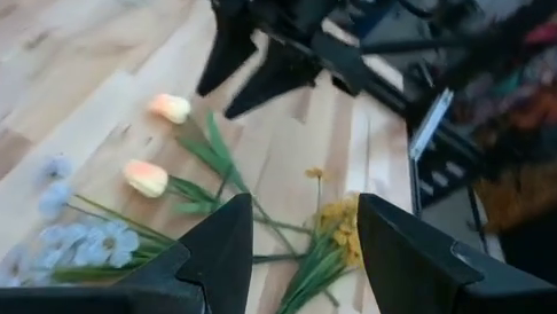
For the surface at (212, 297) and the surface at (117, 81), whose distance to the camera is larger?
Answer: The surface at (117, 81)
What depth would a depth sensor at the camera report for the surface at (368, 189)?
Answer: 23.6in
Figure out whether the surface at (329, 12) or the surface at (314, 136) is nearer the camera.
Answer: The surface at (329, 12)
